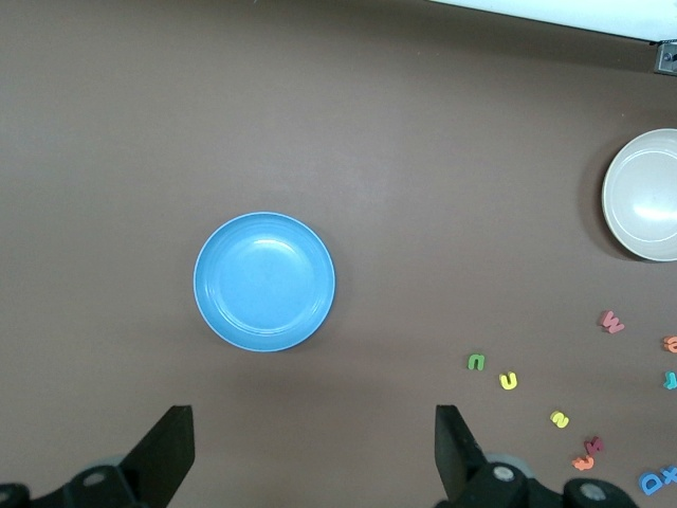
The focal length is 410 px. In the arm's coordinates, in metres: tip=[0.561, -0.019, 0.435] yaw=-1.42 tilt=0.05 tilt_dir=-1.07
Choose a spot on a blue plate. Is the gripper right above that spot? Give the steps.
Blue plate: at (264, 280)
Where the gripper would land: (321, 281)
Gap right in the image ≈ -0.082 m
Gap up in the image ≈ 0.001 m
Image right, in the arm's axes = (cos(yaw), sin(yaw)) = (cos(-1.42), sin(-1.42)) = (0.150, -0.989)
Image up, in the arm's axes = (-sin(yaw), cos(yaw)) = (0.989, 0.150)
Move = gap right * image right + gap up * image up = -0.082 * (0.150, -0.989) + 0.001 * (0.989, 0.150) = (-0.011, 0.081) m
New position = tip + move = (0.561, -0.019) + (-0.011, 0.081) = (0.550, 0.062) m
Distance to move = sqrt((-0.011)^2 + 0.081^2) = 0.082 m
Lined up (within 0.02 m)? 0.082 >= 0.02, so no
